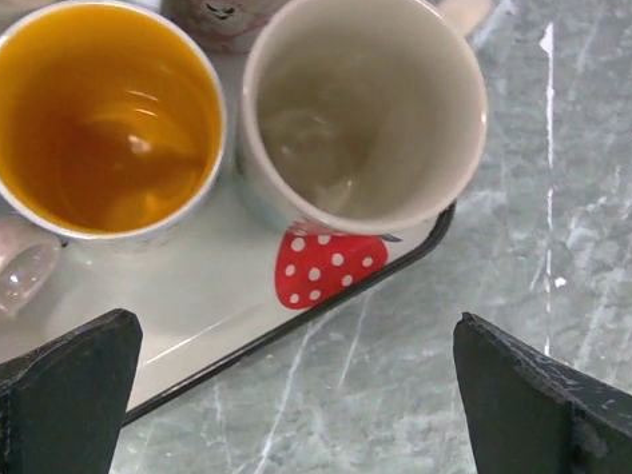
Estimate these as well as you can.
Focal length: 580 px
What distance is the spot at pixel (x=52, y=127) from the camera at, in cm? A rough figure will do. Around 27cm.
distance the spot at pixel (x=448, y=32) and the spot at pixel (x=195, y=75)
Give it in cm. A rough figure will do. Around 10cm.
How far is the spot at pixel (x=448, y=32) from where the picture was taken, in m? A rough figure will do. Around 0.22m.
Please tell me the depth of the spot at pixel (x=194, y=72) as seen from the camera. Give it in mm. Around 230mm.
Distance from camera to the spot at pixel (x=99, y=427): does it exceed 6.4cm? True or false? True.
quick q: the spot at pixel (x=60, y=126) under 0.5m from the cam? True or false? True.
